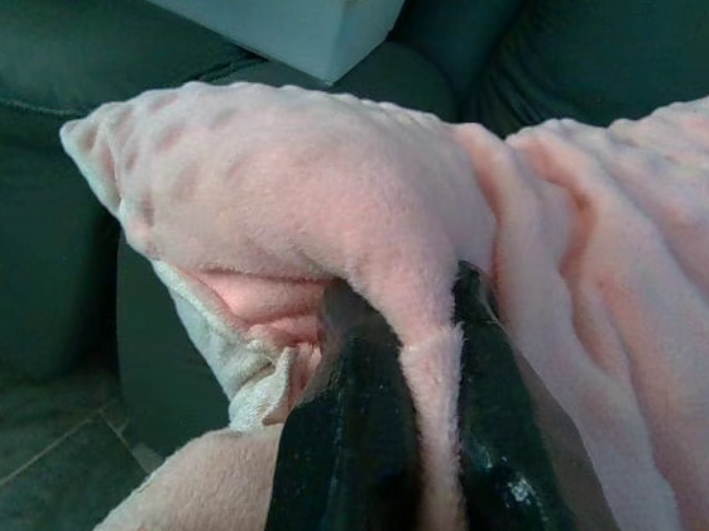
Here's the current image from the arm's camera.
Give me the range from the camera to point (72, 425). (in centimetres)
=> 82.9 centimetres
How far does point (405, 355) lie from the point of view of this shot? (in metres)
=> 0.066 metres
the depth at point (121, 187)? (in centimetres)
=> 13.9 centimetres
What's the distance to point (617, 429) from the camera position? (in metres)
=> 0.083 metres
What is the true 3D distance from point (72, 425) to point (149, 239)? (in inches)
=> 33.3 inches
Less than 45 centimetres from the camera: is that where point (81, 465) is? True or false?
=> false
